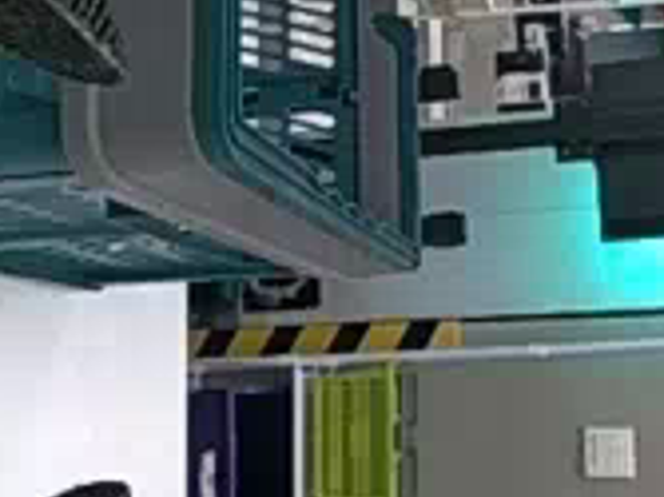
Q1. Let me know the depth of the purple bin at pixel (252, 471). Round it.
A1. 2.0 metres

Q2. Let me know the depth of the lime-green crate at pixel (355, 435). Round it.
A2. 2.0 metres

Q3. Let me know the depth of the surface at (622, 180). Round it.
A3. 1.5 metres

Q4. Let me know the depth of the surface at (89, 395). Round it.
A4. 0.6 metres

Q5. Let me know the depth of the surface at (292, 316). Round it.
A5. 2.5 metres

Q6. Let me know the depth of the surface at (602, 292). Round it.
A6. 2.2 metres

Q7. Is the surface at (232, 300) less than 2 metres away from where the picture was taken? (yes/no)
A7. no

Q8. Say which is more distant from the camera: the surface at (634, 149) or the surface at (328, 328).
A8. the surface at (328, 328)

